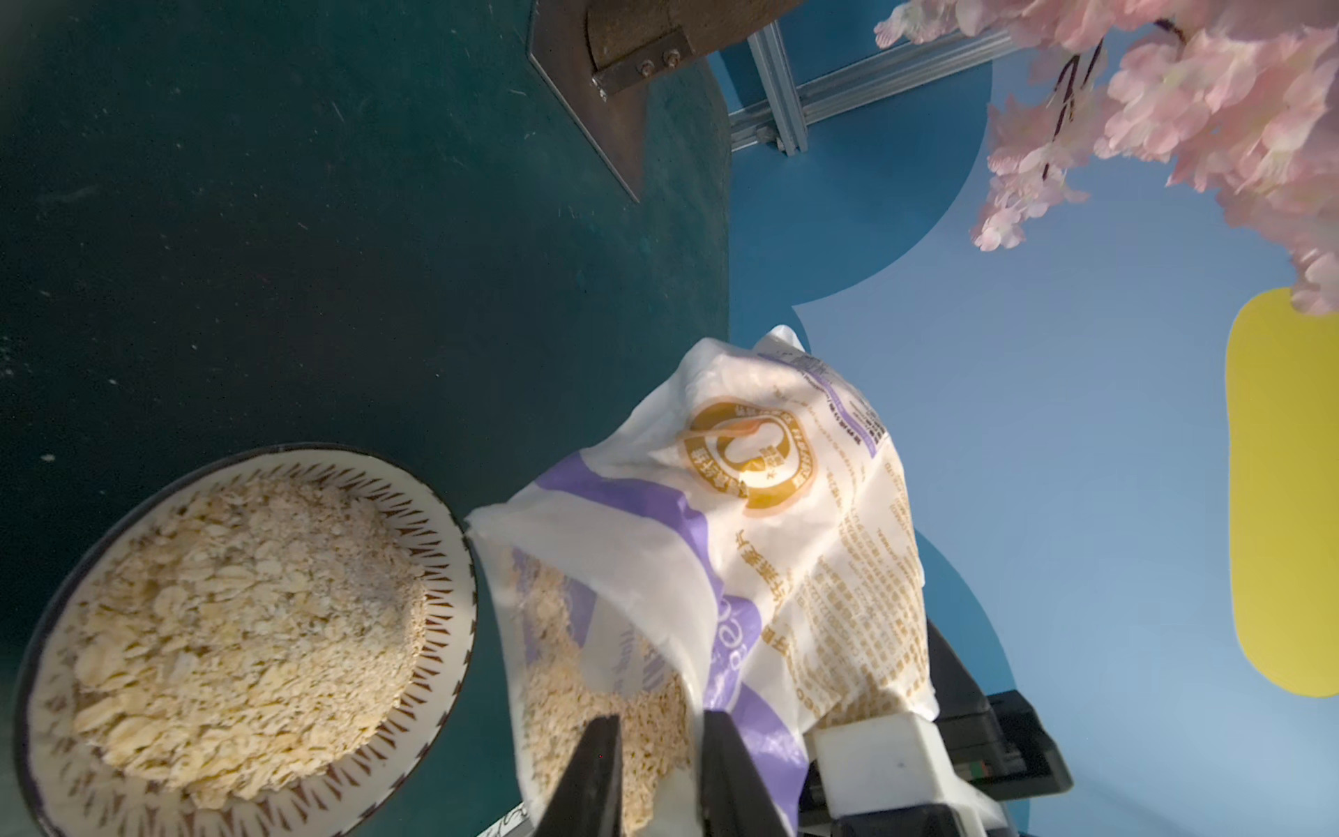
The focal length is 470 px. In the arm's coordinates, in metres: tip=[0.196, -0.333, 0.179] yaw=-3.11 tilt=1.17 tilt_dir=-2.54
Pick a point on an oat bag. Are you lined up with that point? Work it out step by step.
Oat bag: at (797, 508)
Where the gripper would land if it went straight down: (541, 689)
Error right in the picture: about 0.050 m
Error up in the picture: about 0.037 m
Picture right, in the arm's axes = (cos(yaw), sin(yaw)) = (cos(-3.11), sin(-3.11)) = (-1.000, -0.032)
Picture up, in the arm's axes = (-sin(yaw), cos(yaw)) = (0.032, -1.000)
Move = error right * picture right + error up * picture up = 0.050 * (-1.000, -0.032) + 0.037 * (0.032, -1.000) = (-0.049, -0.039) m
Target = tip + move = (0.196, -0.333) + (-0.049, -0.039) = (0.147, -0.372) m
Distance to move = sqrt((-0.049)^2 + (-0.039)^2) = 0.063 m
Lined up (within 0.02 m)? 0.063 >= 0.02, so no
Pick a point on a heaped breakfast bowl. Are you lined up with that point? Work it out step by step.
Heaped breakfast bowl: at (443, 558)
Where the gripper would land if it went straight down: (541, 689)
Error right in the picture: about 0.040 m (as if seen from straight overhead; perspective puts the point's pixel left of the landing spot)
Error up in the picture: about 0.017 m
Picture right, in the arm's axes = (cos(yaw), sin(yaw)) = (cos(-3.11), sin(-3.11)) = (-1.000, -0.032)
Picture up, in the arm's axes = (-sin(yaw), cos(yaw)) = (0.032, -1.000)
Move = error right * picture right + error up * picture up = 0.040 * (-1.000, -0.032) + 0.017 * (0.032, -1.000) = (-0.039, -0.018) m
Target = tip + move = (0.196, -0.333) + (-0.039, -0.018) = (0.157, -0.351) m
Distance to move = sqrt((-0.039)^2 + (-0.018)^2) = 0.043 m
Lined up (within 0.02 m)? 0.043 >= 0.02, so no
